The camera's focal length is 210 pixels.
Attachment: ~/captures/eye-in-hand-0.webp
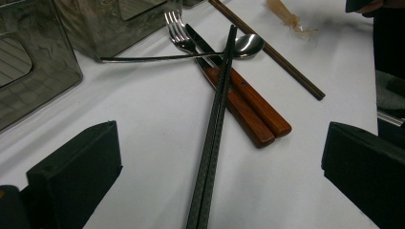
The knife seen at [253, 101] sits 18.3 cm from the camera.
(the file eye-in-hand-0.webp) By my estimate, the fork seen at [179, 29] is 26.2 cm from the camera.
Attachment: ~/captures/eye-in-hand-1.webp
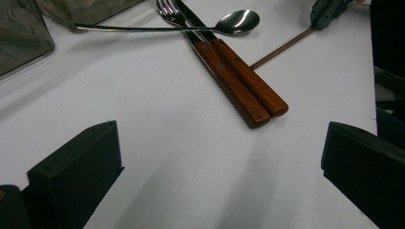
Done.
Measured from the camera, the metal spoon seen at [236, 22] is 22.4 cm away.
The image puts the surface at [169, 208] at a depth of 11.2 cm.
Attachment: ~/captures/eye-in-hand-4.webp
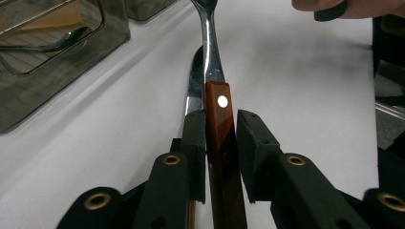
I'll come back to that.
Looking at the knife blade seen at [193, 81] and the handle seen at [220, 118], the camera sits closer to the handle.
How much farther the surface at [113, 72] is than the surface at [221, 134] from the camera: 10.7 cm.
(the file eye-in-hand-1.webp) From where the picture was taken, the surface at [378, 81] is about 104.7 cm away.
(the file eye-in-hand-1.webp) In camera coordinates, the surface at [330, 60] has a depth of 22.9 cm.
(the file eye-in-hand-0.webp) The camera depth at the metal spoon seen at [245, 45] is 24.3 cm.
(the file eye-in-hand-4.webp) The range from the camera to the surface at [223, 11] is 28.4 cm.
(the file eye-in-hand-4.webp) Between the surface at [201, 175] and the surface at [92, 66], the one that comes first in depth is the surface at [201, 175].
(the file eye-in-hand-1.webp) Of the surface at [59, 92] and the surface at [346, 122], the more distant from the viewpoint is the surface at [346, 122].
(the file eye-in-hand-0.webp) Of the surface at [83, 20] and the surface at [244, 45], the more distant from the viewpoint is the surface at [244, 45].
